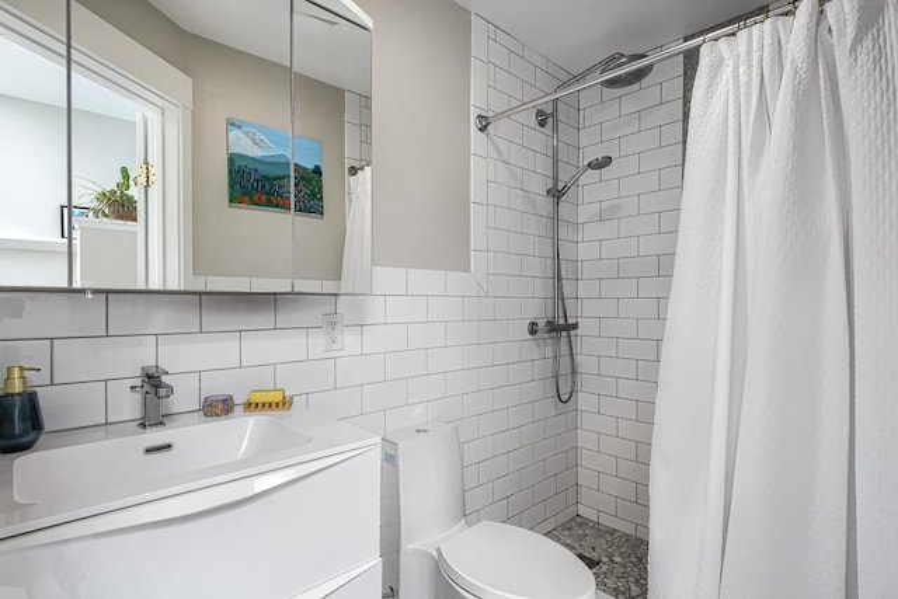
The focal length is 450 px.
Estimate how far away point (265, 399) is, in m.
1.28
